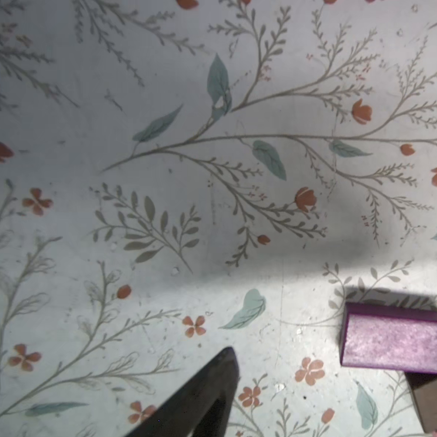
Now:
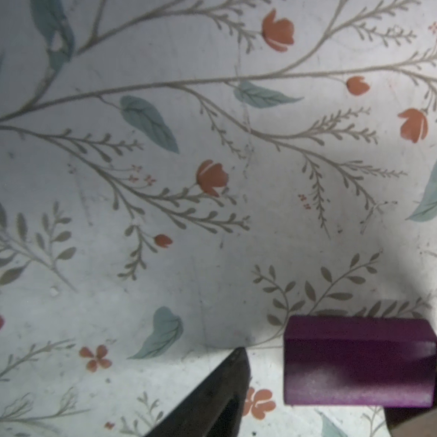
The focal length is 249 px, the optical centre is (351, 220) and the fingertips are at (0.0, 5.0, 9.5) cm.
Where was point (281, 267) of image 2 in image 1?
[343, 265]
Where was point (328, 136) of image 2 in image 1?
[386, 179]
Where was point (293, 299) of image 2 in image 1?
[349, 290]
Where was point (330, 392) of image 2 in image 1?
[374, 359]
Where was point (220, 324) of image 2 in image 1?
[293, 305]
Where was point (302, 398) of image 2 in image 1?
[354, 362]
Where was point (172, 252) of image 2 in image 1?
[268, 248]
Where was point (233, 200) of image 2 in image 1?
[317, 215]
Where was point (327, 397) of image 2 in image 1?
[372, 363]
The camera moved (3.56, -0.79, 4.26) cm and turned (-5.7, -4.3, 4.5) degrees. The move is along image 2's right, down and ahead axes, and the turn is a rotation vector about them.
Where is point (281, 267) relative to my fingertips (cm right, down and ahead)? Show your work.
Match in image 1: (343, 265)
Lens distortion: small
Corrected for the turn = (343, 265) rotated by (5.7, 4.3, -4.5) degrees = (364, 240)
Shift in x = 364 - 281 = 83 px
Pixels from centre = 364 - 351 = 13 px
Depth = (focal length · move right - pixels from centre · move ahead) / shift = (249 · 3.56 - 13 · 4.26) / 83 = (886.44 - 55.38) / 83 = 831.06 / 83 = 10.0 cm
Right of the camera = (x - centre x) · depth / focal length = (281 - 351) · 10.0 / 249 = -2.8 cm
Down from the camera = (y - centre y) · depth / focal length = (267 - 220) · 10.0 / 249 = 1.9 cm
From the fingertips = (right, down, depth) - fingertips = (-2.8, 1.9, 10.0) - (0.0, 5.0, 9.5) = (-2.8, -3.1, 0.5) cm
If I closed now, would that point be between the fingertips? no
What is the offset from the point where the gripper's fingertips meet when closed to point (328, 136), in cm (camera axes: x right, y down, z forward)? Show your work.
Match in image 1: (386, 179)
Lens distortion: small
Corrected for the turn = (386, 179) rotated by (5.7, 4.3, -4.5) degrees = (402, 149)
Shift in x = 402 - 328 = 74 px
Pixels from centre = 402 - 351 = 51 px
Depth = (focal length · move right - pixels from centre · move ahead) / shift = (249 · 3.56 - 51 · 4.26) / 74 = (886.44 - 217.26) / 74 = 669.18 / 74 = 9.0 cm
Right of the camera ≈ -0.8 cm
Down from the camera ≈ -2.9 cm
From the fingertips = (right, down, depth) - fingertips = (-0.8, -2.9, 9.0) - (0.0, 5.0, 9.5) = (-0.8, -7.9, -0.5) cm
If I closed now, would that point be between the fingertips? no
